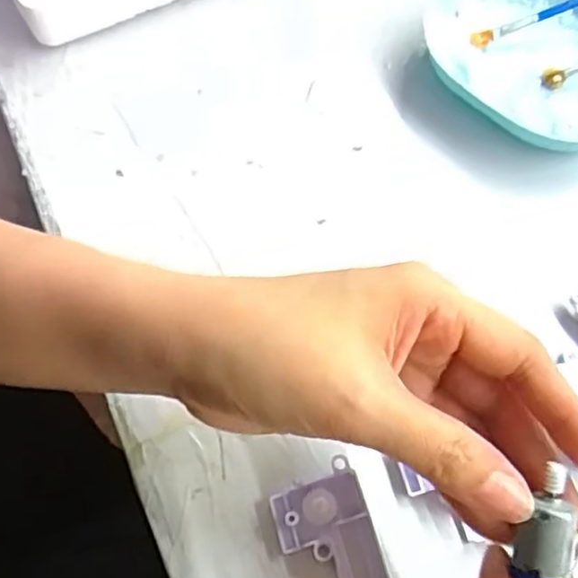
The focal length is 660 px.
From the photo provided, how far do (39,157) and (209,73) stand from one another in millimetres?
100

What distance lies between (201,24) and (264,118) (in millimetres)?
78

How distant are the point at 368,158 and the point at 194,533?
201mm

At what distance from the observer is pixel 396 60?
37.4 cm

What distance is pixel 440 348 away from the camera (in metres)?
0.21

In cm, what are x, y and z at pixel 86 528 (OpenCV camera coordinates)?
(-14.4, 17.0, 48.7)

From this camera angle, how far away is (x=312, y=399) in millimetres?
187

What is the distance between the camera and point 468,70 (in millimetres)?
363

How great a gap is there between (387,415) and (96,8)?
0.962 ft

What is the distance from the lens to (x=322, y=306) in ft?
0.65

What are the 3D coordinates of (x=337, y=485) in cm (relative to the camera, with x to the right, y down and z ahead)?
(1.9, 7.7, 26.3)

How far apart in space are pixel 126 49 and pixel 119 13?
21mm

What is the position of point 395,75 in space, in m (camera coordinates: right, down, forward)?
(0.061, -0.123, 0.371)

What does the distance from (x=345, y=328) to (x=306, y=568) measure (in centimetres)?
11.8

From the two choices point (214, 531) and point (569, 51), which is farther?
point (569, 51)

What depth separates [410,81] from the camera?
367 mm

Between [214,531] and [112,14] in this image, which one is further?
[112,14]

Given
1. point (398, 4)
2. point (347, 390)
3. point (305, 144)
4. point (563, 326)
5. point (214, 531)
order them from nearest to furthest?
point (347, 390) → point (214, 531) → point (563, 326) → point (305, 144) → point (398, 4)

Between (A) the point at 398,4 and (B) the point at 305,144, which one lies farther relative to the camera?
(A) the point at 398,4

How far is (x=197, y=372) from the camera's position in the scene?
7.81 inches

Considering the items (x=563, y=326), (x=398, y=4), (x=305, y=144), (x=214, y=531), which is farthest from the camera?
(x=398, y=4)

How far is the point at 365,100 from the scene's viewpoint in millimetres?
363

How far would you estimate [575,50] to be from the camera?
37.8 cm
